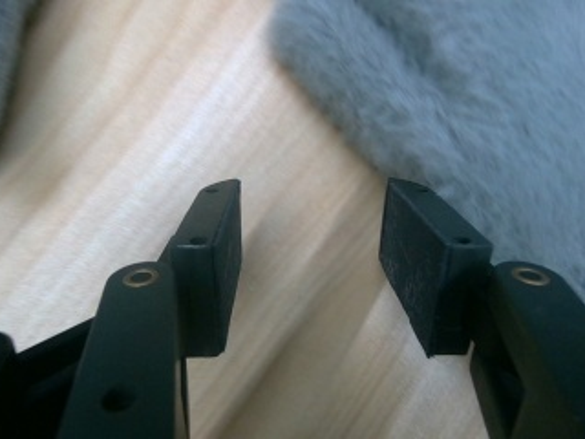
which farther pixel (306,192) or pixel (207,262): Pixel (306,192)
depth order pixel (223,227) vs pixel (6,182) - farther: Pixel (6,182)
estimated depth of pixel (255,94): 0.13m
